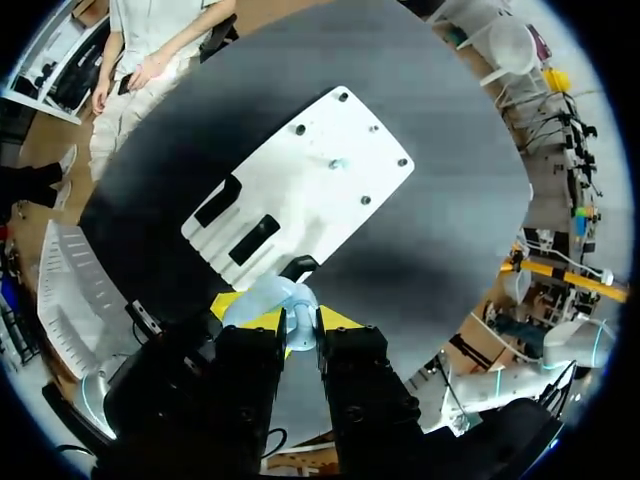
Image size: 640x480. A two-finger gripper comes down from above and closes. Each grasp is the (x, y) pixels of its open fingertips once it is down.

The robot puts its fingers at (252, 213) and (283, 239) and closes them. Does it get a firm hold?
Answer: Yes

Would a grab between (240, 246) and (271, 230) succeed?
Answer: No

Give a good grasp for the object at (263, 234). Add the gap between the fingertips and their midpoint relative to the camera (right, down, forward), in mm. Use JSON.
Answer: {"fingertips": [[243, 225], [268, 251]], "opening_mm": 42, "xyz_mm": [-62, 6, 244]}

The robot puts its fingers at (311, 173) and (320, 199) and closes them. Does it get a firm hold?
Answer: No

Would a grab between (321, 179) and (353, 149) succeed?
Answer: No

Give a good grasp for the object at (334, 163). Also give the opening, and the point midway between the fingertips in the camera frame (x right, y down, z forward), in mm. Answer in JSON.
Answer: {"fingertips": [[333, 151], [342, 175]], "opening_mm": 33, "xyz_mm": [37, -87, 252]}

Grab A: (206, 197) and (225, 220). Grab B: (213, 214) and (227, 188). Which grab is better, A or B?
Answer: A

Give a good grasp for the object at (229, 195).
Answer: [[210, 189], [233, 215]]

